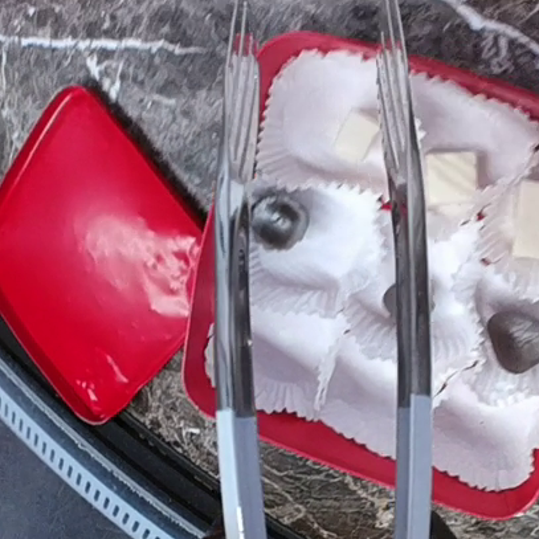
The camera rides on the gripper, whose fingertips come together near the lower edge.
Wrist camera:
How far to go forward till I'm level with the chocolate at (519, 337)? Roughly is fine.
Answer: I'd say 12 cm.
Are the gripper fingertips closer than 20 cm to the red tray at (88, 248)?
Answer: no
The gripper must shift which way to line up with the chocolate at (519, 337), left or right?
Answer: My answer: right.
